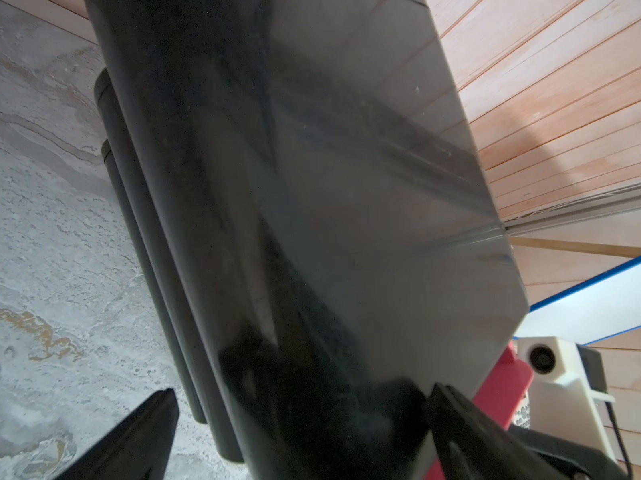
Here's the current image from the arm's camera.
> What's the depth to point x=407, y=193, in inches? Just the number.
5.4
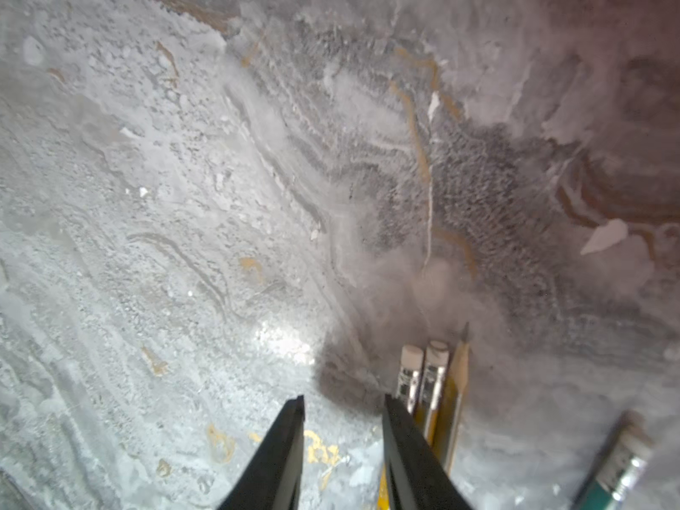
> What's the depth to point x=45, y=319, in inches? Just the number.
5.3
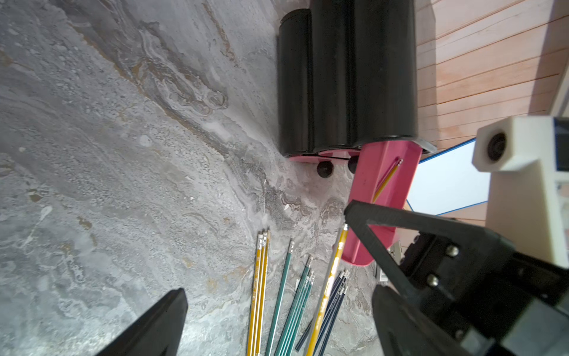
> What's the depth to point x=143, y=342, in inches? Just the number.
2.5
